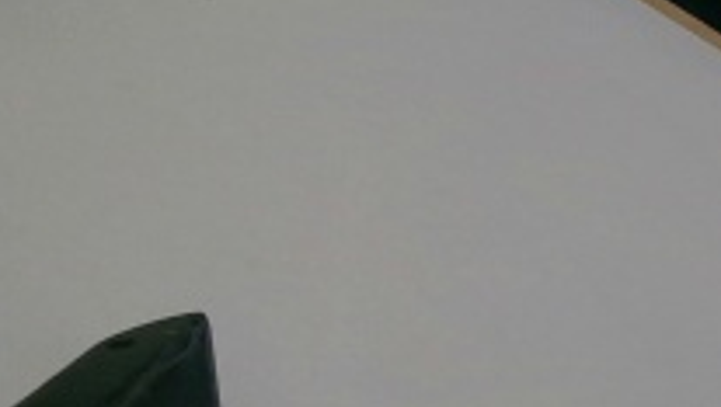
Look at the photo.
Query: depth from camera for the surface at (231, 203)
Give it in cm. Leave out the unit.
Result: 23.5
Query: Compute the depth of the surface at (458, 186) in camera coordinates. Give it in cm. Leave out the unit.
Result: 26.8
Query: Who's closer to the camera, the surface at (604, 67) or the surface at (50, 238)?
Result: surface at (50, 238)
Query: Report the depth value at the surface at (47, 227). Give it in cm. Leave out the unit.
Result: 21.1
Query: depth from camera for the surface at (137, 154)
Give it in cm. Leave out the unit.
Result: 24.4
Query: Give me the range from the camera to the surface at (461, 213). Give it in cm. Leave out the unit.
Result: 25.5
